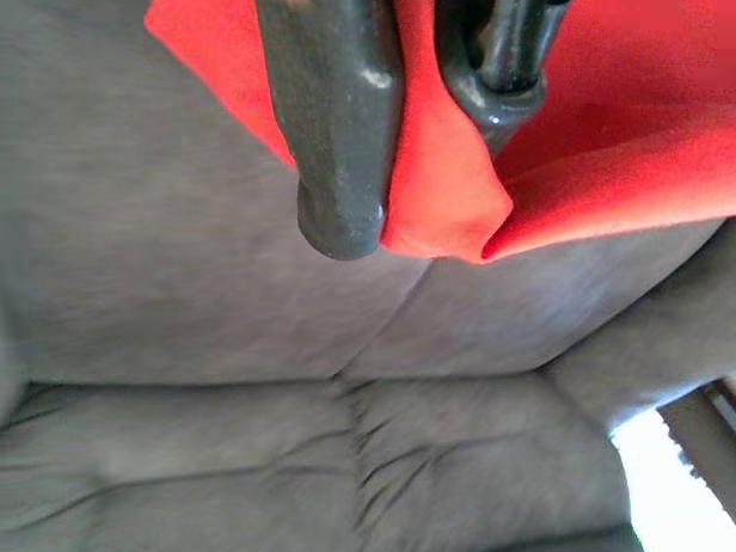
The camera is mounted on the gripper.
The image puts point (675, 376) at a depth of 90.3 centimeters.
The image puts point (553, 204) at a depth of 7.2 centimeters.
The camera is separated from point (445, 292) by 65.8 centimeters.
